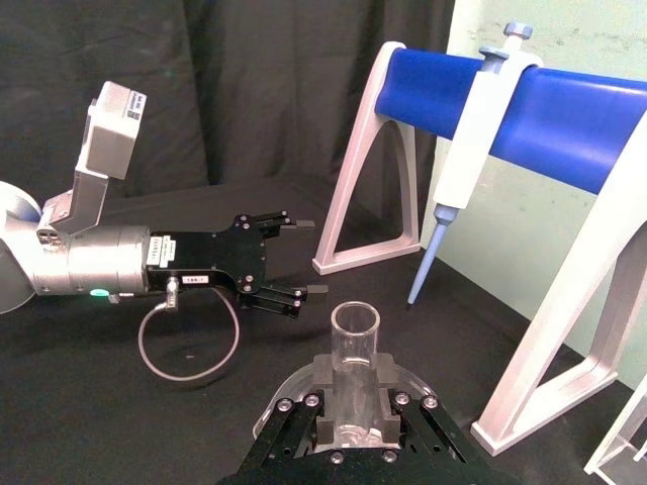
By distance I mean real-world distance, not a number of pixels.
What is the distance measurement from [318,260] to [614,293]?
319 millimetres

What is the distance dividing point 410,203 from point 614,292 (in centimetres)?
26.9

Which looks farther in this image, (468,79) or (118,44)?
(118,44)

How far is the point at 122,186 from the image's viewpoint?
27.28 inches

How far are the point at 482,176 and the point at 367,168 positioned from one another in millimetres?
243

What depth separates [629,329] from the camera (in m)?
0.333

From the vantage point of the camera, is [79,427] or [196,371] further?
[196,371]

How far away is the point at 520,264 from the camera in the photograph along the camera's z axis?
31.38 inches

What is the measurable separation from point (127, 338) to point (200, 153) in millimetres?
413

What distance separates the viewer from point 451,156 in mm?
310

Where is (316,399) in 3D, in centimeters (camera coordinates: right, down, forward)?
(-0.2, 5.5, 13.9)

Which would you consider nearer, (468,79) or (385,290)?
(468,79)

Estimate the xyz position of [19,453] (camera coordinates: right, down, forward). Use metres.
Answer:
(-0.229, 0.159, 0.299)

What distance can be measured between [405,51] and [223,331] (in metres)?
0.348

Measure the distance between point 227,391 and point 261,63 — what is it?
0.570 m

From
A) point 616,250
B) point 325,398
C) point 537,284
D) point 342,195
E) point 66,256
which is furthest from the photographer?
point 537,284

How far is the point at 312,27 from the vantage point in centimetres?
69.9

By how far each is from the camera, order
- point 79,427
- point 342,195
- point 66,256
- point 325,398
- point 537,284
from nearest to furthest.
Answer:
1. point 325,398
2. point 66,256
3. point 79,427
4. point 342,195
5. point 537,284

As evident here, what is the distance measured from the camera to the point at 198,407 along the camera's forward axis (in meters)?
0.340

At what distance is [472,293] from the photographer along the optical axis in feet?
1.645

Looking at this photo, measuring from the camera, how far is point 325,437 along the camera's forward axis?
0.135 metres

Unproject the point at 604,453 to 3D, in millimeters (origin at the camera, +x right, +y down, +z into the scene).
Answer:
(209, 156, 294)

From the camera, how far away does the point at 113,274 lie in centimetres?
30.7
